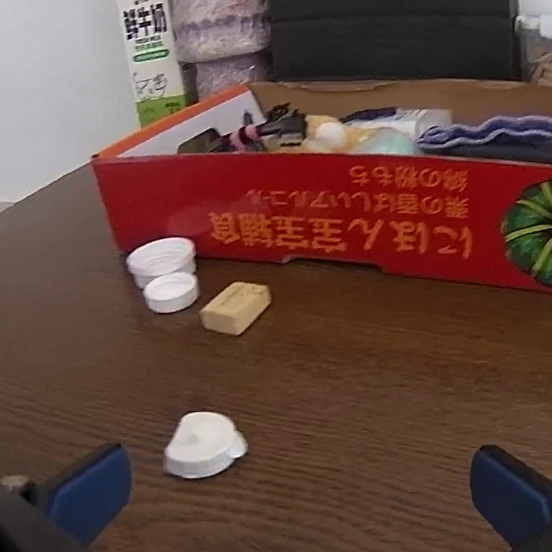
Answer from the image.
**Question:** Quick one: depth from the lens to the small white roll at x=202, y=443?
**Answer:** The small white roll at x=202, y=443 has a depth from the camera of 19.9 cm.

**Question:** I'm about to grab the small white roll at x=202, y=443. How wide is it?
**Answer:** The width of the small white roll at x=202, y=443 is 3.0 cm.

